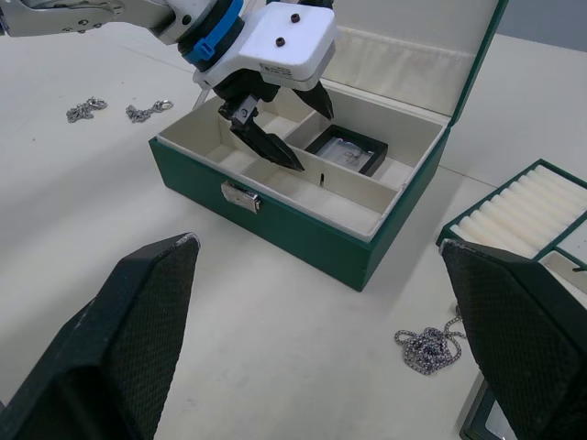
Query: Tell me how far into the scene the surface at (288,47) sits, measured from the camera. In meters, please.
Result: 0.220m
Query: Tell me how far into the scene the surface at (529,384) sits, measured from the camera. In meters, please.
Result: 0.067m
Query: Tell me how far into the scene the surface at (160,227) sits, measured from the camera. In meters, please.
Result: 0.329m
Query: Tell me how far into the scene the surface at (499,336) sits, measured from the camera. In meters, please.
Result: 0.076m
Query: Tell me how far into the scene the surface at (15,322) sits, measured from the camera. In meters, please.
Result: 0.272m
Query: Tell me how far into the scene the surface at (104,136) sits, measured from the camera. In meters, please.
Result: 0.425m
